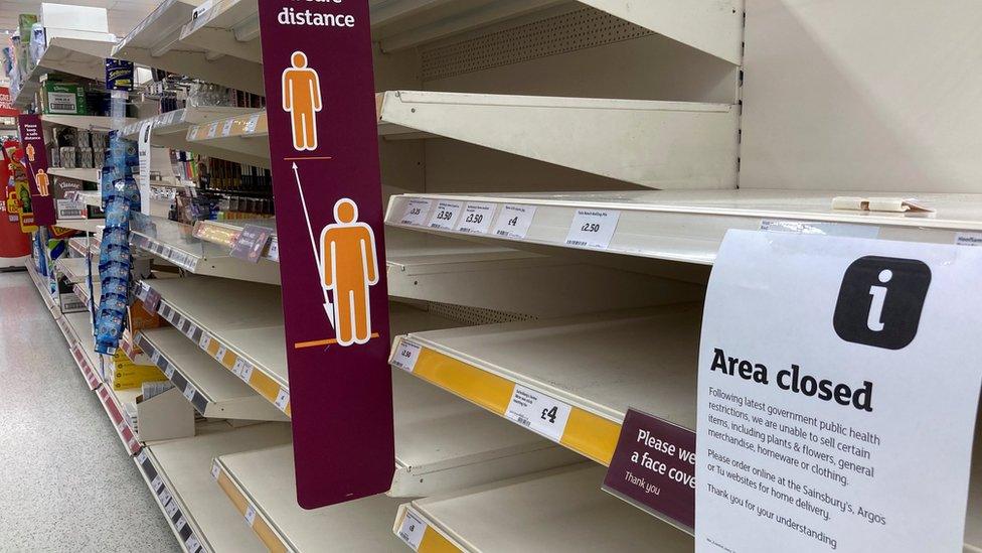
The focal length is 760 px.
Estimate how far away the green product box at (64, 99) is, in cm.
494.9
